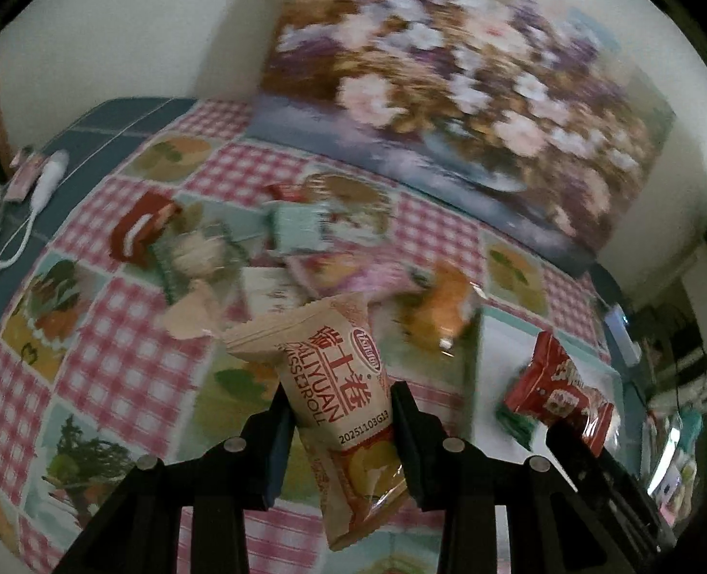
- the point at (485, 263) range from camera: 350 millimetres
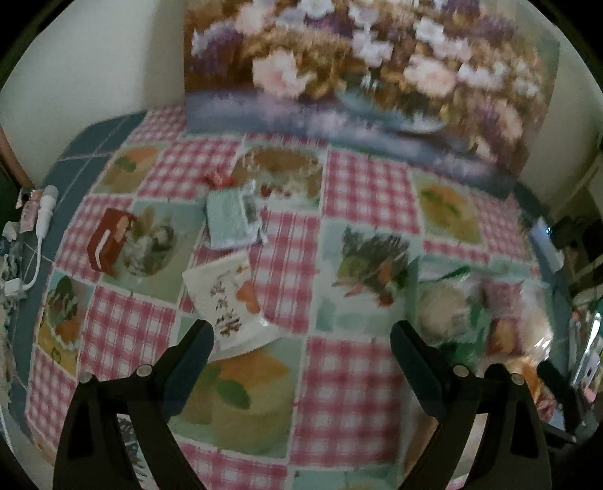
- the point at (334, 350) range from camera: 189 millimetres
